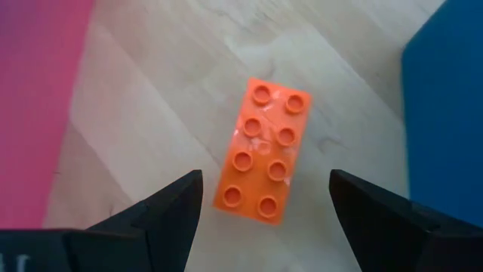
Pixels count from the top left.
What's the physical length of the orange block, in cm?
approx. 6.2 cm
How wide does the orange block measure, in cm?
approx. 3.0 cm
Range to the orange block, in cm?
approx. 11.1 cm
